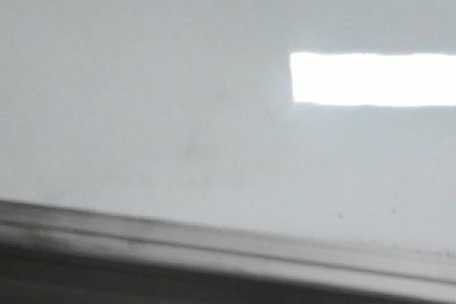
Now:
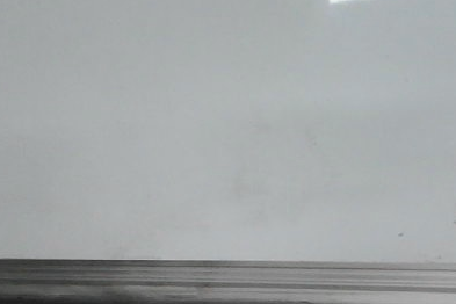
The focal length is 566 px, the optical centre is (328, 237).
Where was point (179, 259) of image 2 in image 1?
[116, 213]
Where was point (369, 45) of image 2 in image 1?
[336, 50]
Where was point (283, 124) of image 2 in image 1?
[246, 104]
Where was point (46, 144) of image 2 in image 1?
[6, 89]
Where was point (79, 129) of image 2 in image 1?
[43, 80]
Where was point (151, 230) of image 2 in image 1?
[93, 182]
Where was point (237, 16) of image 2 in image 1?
[220, 8]
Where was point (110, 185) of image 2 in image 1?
[62, 135]
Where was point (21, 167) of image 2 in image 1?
out of view
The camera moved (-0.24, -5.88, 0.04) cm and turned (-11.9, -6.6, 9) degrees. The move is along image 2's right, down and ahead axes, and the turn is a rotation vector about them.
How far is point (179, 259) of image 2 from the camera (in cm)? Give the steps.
In image 1: (116, 213)
Lens distortion: small
Corrected for the turn = (116, 213) rotated by (11.9, 6.6, -9) degrees = (173, 124)
Shift in y = 124 − 259 = -135 px
Pixels from centre = 124 − 237 = -113 px
Depth = (focal length × move down − pixels from centre × move ahead) ÷ shift = (566 × (-5.88) − (-113) × 0.04) ÷ (-135) = (-3328.08 − (-4.52)) ÷ (-135) = -3323.56 ÷ (-135) = 24.6 cm
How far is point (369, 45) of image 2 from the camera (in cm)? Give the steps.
In image 1: (336, 50)
Lens distortion: small
Corrected for the turn = (336, 50) rotated by (11.9, 6.6, -9) degrees = (363, -98)
Shift in y = -98 − 45 = -143 px
Pixels from centre = -98 − 237 = -335 px
Depth = (focal length × move down − pixels from centre × move ahead) ÷ shift = (566 × (-5.88) − (-335) × 0.04) ÷ (-143) = (-3328.08 − (-13.4)) ÷ (-143) = -3314.68 ÷ (-143) = 23.2 cm
